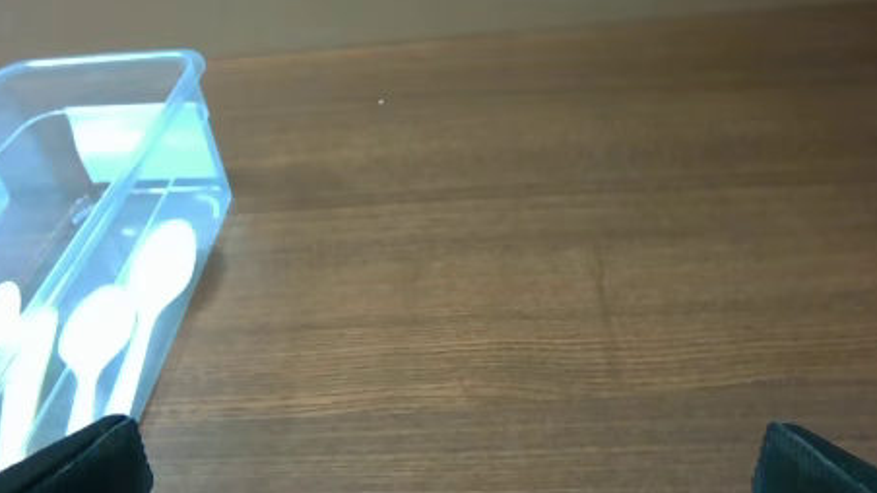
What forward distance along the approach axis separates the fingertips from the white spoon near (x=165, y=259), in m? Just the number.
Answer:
0.244
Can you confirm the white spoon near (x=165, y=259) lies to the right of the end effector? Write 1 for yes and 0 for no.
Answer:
0
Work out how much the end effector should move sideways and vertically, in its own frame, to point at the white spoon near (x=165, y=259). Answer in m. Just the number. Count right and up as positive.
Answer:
-0.164, -0.098
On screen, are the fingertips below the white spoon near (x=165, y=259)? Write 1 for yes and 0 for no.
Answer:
1
